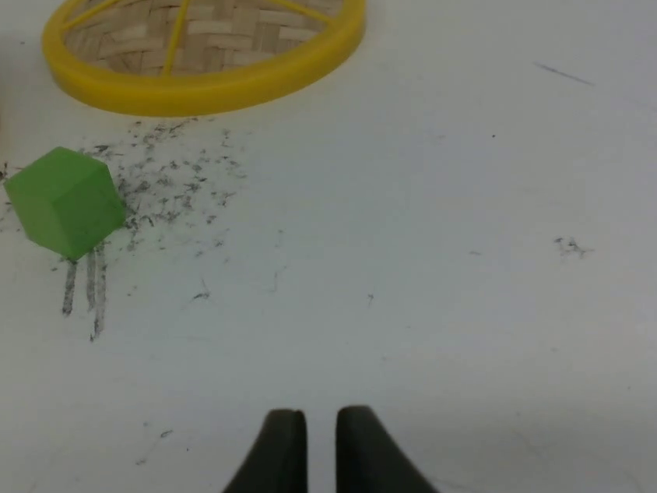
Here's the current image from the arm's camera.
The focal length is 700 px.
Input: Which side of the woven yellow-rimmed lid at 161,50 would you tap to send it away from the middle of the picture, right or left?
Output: right
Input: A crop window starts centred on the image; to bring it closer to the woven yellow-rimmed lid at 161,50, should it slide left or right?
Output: left
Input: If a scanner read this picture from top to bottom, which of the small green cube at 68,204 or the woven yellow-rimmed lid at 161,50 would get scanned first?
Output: the woven yellow-rimmed lid
